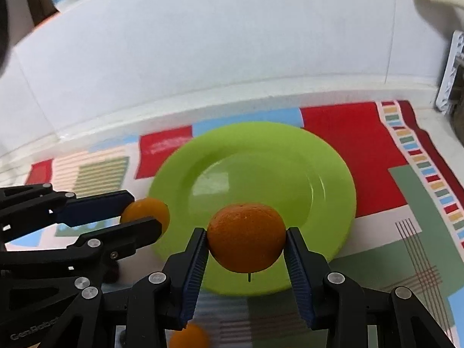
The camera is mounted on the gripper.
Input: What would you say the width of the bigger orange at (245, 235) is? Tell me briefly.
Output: About 0.04 m across.
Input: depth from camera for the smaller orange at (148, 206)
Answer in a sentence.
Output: The smaller orange at (148, 206) sits about 0.15 m away.
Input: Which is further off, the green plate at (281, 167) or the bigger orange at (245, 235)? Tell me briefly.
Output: Farther: the green plate
